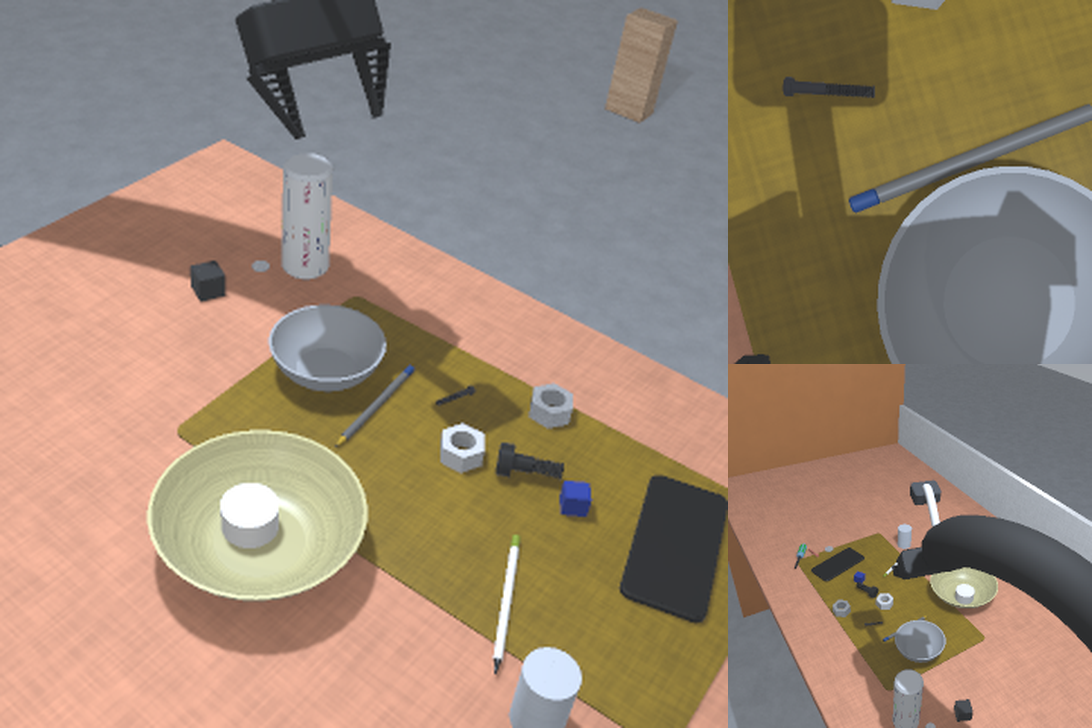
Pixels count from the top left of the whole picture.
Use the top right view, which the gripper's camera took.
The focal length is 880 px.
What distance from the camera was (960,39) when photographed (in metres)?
0.433

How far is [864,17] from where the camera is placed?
438 mm

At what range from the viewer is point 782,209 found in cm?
42.5

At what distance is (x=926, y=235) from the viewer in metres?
0.396

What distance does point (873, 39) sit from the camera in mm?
436
